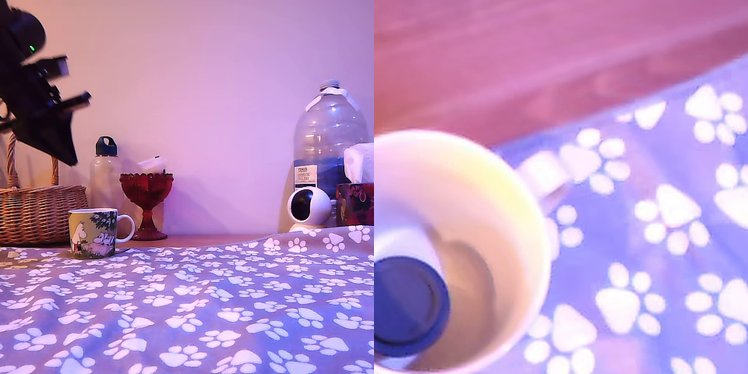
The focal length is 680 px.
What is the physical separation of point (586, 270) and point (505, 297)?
0.190 feet

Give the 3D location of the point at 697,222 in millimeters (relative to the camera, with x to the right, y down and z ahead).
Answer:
(62, 17, 324)

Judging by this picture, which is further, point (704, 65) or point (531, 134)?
point (704, 65)

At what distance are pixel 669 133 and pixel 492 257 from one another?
0.395ft

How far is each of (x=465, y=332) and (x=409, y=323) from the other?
3.2cm

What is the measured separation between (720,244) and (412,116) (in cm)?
15.3

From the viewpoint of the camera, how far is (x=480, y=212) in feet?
0.809

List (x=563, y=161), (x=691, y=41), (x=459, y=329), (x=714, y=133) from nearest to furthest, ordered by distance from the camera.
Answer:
(x=459, y=329), (x=563, y=161), (x=714, y=133), (x=691, y=41)

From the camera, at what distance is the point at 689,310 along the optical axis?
0.306m

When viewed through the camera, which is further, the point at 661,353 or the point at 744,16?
the point at 744,16

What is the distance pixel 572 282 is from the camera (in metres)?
0.297

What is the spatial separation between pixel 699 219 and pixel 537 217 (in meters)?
0.125

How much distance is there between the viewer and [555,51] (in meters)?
0.347

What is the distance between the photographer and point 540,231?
22.0 centimetres

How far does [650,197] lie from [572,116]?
0.053 metres

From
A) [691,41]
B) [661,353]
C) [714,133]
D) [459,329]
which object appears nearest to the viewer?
[459,329]

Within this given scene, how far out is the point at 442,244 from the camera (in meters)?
0.281

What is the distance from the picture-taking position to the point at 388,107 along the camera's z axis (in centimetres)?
31.4

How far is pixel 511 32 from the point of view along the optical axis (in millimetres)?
346

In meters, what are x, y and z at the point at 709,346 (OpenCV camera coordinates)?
(0.064, 0.069, 0.301)

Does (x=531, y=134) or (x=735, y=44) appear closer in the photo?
(x=531, y=134)

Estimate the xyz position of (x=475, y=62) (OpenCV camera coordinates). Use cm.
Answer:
(-4.1, -6.0, 33.4)

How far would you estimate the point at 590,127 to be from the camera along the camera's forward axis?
0.331 m
